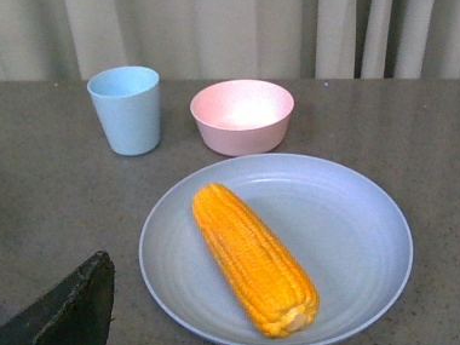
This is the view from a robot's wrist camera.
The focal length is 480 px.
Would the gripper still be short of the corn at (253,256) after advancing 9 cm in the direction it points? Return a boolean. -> true
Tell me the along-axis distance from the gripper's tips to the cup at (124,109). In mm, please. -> 390 mm forward.
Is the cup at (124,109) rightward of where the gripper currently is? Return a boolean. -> false
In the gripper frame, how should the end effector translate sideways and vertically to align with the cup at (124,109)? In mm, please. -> Go 166 mm to the left and 145 mm down.
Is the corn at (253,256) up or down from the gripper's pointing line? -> It's down.
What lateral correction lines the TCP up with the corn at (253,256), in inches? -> Should be 0.9 in to the left.
